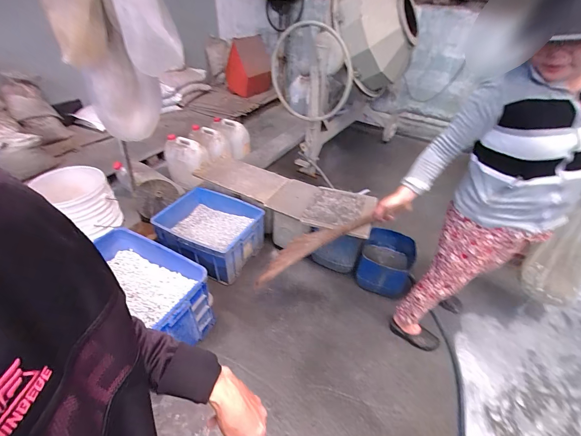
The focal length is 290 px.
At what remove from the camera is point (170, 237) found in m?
1.589

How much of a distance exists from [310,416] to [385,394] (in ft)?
1.152

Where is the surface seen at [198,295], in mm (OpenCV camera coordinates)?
(-394, 332, 1225)

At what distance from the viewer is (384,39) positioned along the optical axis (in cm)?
217.6

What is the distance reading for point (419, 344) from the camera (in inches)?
56.98

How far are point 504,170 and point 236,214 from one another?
1.423 m

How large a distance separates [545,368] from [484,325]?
11.42 inches

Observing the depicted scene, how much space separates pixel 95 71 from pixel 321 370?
5.499 feet

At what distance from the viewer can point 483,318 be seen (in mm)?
1630

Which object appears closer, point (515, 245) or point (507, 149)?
point (507, 149)

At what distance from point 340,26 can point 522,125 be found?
77.24 inches

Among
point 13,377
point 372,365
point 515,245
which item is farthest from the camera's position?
point 372,365

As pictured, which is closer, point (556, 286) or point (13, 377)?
point (13, 377)

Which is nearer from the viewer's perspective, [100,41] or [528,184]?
[528,184]

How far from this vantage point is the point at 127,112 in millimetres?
1392

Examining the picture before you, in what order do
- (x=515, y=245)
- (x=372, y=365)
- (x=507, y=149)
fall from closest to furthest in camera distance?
(x=507, y=149), (x=515, y=245), (x=372, y=365)

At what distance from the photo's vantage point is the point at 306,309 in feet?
5.018

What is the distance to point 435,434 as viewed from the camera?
1178mm

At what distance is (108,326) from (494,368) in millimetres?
1750

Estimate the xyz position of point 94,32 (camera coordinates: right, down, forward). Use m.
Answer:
(-0.807, -0.762, 1.183)

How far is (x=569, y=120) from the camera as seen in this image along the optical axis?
80.8cm

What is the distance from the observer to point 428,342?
4.756 ft

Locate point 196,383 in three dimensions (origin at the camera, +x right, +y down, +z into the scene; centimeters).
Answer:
(-12.4, 21.9, 38.0)
